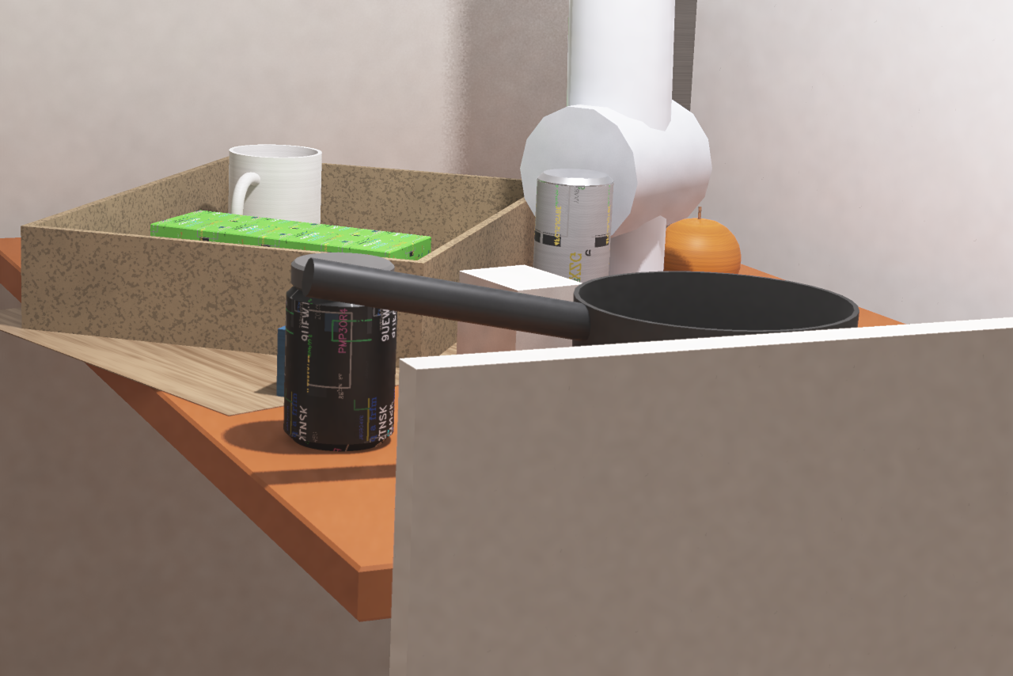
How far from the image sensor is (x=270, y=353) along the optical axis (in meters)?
1.459

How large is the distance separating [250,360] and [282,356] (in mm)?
102

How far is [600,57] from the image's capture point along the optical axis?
4.877 ft

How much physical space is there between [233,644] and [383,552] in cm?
105.2

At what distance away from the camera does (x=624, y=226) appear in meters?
1.488

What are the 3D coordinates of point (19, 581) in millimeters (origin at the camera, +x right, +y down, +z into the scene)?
(-459, 229, 1964)

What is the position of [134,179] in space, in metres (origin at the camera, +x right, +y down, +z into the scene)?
(-0.343, -0.146, 1.925)

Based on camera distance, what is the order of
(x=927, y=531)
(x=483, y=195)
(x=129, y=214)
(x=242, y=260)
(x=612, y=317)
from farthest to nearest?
(x=483, y=195), (x=129, y=214), (x=242, y=260), (x=612, y=317), (x=927, y=531)

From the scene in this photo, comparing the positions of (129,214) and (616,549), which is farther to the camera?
(129,214)

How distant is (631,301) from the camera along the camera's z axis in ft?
4.314

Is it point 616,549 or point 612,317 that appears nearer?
point 616,549

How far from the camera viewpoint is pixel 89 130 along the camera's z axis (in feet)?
6.223

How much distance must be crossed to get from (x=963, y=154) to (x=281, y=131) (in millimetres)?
644

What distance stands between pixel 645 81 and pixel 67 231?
42.4 centimetres

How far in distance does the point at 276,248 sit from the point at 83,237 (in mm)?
143

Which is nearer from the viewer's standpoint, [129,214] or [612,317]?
[612,317]

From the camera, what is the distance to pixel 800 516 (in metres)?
1.036

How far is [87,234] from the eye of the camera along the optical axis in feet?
4.839

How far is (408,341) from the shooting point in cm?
143.1

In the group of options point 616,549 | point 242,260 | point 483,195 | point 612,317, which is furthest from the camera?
point 483,195

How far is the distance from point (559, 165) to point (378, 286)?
1.208 feet

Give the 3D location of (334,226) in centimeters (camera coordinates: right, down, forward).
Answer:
(-13.0, -8.4, 157.0)

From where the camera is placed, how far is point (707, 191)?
2.099 meters
